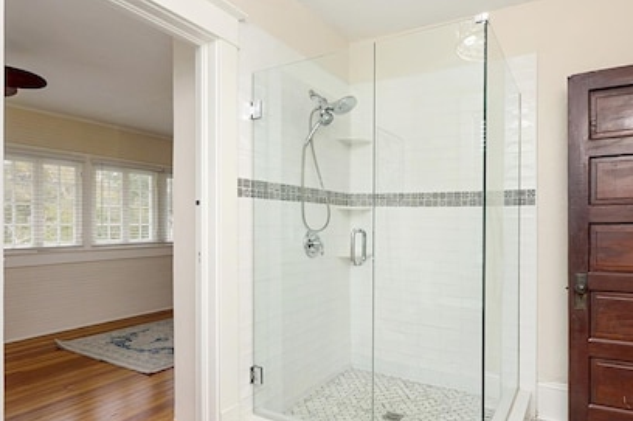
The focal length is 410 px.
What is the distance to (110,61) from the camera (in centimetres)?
340

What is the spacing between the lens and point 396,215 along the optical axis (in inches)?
95.0

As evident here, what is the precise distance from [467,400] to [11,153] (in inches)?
187

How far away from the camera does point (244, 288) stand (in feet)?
7.08

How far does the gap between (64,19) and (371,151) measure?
206cm

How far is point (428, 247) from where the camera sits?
2.31 metres

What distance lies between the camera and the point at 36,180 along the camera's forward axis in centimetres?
466

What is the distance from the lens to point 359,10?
8.90 ft

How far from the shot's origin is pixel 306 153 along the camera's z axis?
250 cm

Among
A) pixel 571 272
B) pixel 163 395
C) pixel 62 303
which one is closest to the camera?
pixel 571 272

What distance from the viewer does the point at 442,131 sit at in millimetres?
2225

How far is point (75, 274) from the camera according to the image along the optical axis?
15.8 ft

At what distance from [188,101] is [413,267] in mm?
1572

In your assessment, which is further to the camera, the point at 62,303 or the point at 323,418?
the point at 62,303

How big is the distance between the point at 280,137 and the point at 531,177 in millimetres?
1517

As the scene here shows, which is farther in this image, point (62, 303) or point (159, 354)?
point (62, 303)

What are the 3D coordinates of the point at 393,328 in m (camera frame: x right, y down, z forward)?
(0.48, 0.72, 2.38)

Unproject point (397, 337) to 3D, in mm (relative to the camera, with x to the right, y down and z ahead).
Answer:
(504, 772, 2382)

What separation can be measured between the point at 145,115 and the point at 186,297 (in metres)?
3.17

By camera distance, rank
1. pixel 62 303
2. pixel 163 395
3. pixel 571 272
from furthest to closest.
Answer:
pixel 62 303 → pixel 163 395 → pixel 571 272

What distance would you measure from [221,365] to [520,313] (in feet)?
5.75

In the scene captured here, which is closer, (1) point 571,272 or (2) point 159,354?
(1) point 571,272

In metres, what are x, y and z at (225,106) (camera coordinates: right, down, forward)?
(-0.42, -0.50, 2.07)
